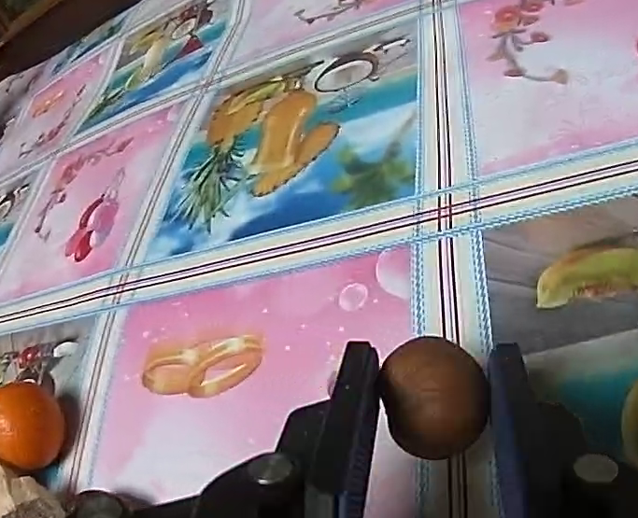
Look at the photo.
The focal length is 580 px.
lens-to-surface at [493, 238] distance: 167 millimeters
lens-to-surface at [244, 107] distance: 291 millimeters
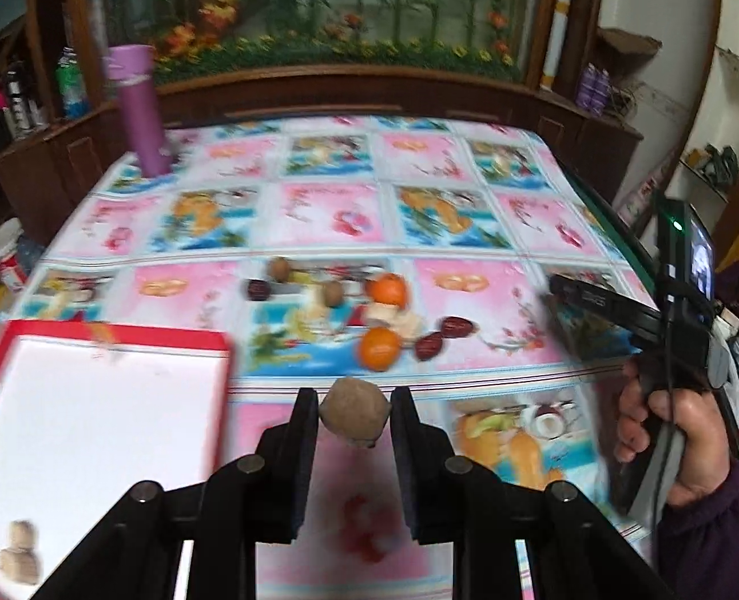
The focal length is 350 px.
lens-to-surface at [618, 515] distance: 177 millimeters
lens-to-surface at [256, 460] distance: 76 millimeters
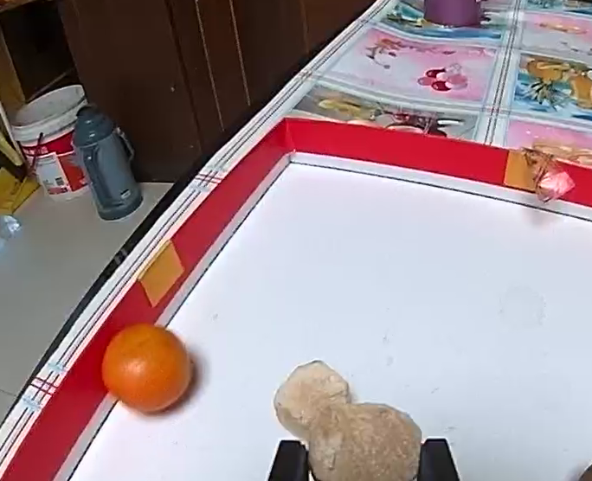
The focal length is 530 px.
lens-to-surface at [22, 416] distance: 189 millimeters
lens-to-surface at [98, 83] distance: 1584 millimeters
